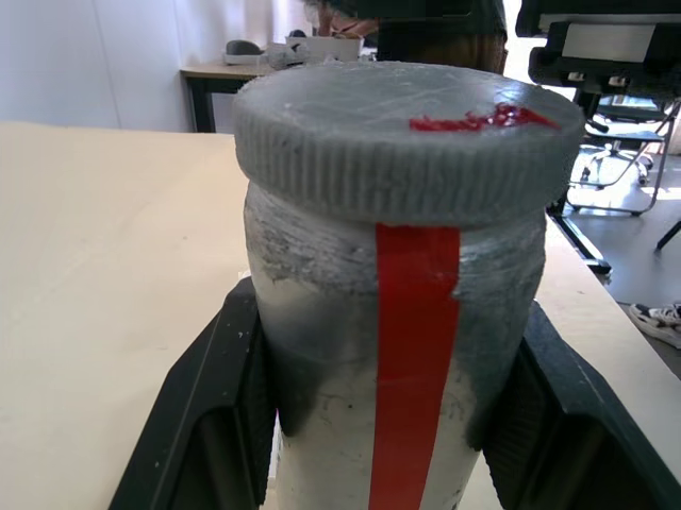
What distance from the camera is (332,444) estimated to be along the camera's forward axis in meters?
0.07

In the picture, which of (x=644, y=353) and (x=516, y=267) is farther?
(x=644, y=353)

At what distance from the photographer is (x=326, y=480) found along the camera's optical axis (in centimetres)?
7.4

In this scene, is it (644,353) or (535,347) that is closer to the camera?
(535,347)

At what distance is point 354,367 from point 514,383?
0.03 meters

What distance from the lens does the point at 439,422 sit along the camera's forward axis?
6.3 cm

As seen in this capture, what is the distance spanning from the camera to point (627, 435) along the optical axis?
0.06 metres

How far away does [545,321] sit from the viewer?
0.235ft

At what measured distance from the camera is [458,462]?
0.07 metres

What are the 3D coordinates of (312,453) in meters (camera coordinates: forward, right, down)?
(0.072, -0.004, 0.034)

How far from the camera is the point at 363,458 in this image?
6.7 centimetres

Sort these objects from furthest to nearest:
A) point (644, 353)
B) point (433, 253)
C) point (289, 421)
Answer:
point (644, 353)
point (289, 421)
point (433, 253)

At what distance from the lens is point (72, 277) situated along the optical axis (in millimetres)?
319

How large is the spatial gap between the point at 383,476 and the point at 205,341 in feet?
0.12

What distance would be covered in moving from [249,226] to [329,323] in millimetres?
19

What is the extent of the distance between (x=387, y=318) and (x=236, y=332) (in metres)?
0.03

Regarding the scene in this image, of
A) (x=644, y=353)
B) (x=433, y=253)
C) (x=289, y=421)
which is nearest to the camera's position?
(x=433, y=253)

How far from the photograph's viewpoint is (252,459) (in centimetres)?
6.4

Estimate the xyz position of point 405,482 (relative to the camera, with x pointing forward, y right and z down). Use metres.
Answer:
(0.071, 0.012, 0.039)

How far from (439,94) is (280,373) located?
0.168 feet

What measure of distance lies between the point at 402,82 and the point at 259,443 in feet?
0.21

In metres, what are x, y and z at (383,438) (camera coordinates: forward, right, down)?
(0.064, 0.007, 0.028)
